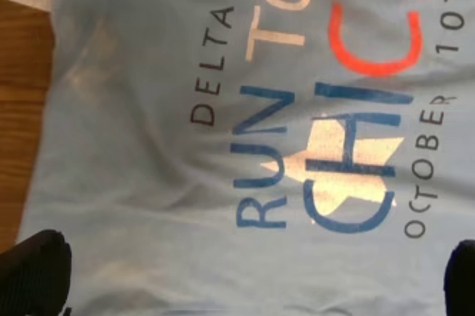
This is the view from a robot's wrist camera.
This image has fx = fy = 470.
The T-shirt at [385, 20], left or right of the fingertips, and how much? 6.9 cm to the right
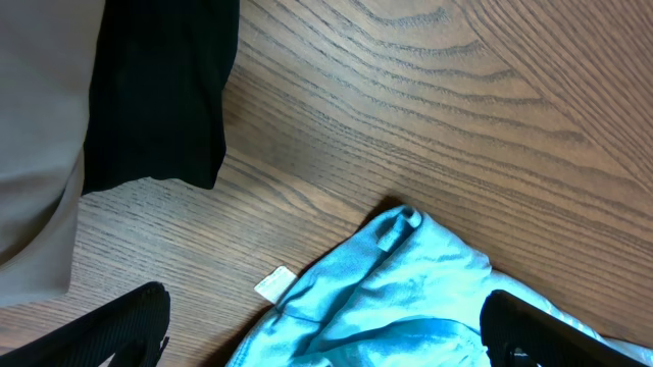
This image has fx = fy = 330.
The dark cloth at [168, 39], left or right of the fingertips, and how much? 4.9 cm to the left
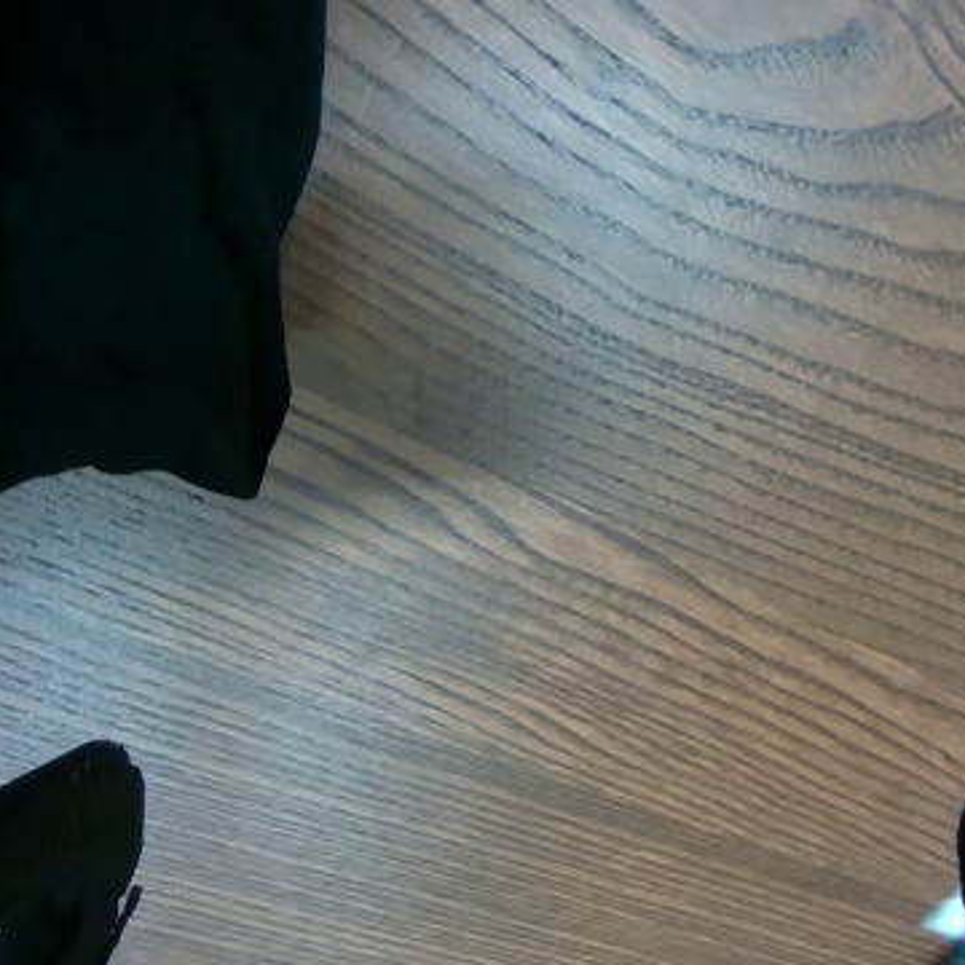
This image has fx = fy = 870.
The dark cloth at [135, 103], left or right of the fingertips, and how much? 4.9 cm to the left
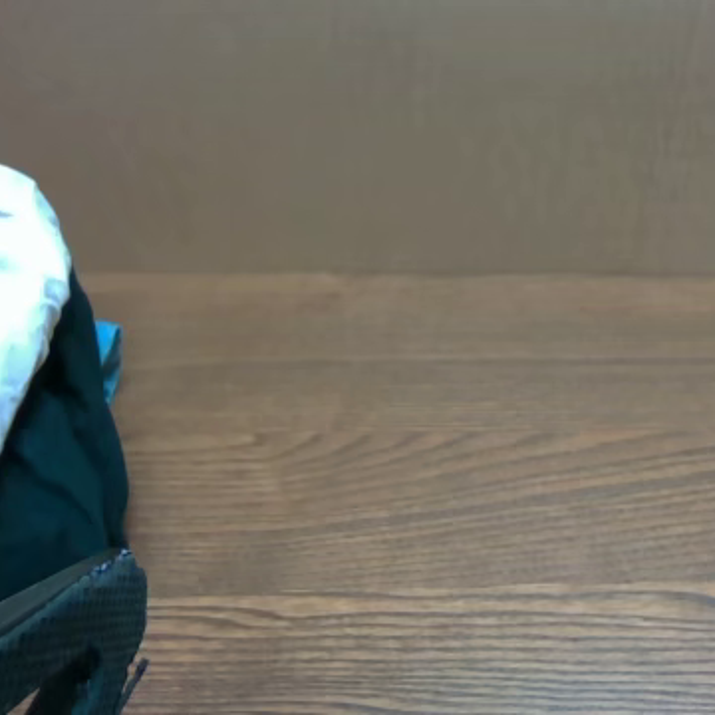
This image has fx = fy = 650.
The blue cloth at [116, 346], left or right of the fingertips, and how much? 21.6 cm to the left
